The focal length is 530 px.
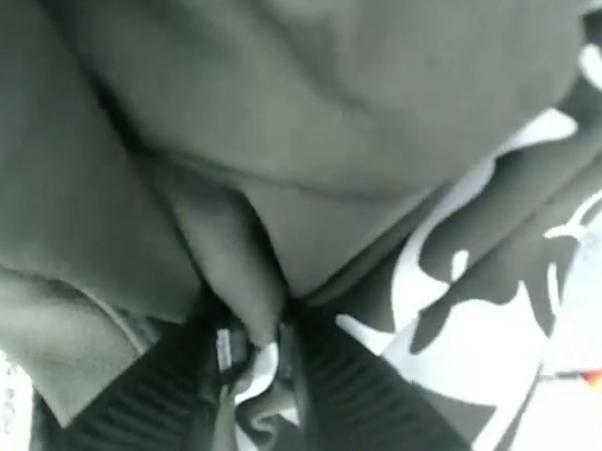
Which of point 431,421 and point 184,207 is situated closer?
point 431,421

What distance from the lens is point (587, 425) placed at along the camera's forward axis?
0.23 metres

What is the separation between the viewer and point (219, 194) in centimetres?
11.2

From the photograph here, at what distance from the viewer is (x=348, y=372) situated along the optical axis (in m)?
0.10

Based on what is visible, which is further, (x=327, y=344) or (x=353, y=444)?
(x=327, y=344)

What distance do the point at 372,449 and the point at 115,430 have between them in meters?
0.04

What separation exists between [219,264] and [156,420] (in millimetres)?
37

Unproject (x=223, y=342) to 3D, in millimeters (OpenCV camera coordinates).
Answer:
(-17, 26, 119)

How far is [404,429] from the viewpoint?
88 mm

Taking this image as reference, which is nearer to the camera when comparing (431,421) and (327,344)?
(431,421)

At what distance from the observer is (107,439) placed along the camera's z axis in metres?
0.09

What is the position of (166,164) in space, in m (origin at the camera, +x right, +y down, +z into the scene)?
(-0.027, -0.012, 0.108)

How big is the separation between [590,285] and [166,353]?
6.01 inches

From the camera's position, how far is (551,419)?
22.1cm

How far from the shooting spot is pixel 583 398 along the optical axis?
9.01 inches

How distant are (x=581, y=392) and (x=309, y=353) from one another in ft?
0.56

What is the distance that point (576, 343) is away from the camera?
21.4 cm

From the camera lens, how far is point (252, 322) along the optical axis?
0.12 metres

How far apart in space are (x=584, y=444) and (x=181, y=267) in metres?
0.21

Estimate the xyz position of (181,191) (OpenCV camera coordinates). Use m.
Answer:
(-0.025, -0.007, 0.111)

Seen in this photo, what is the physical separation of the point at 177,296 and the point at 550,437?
18.4 cm
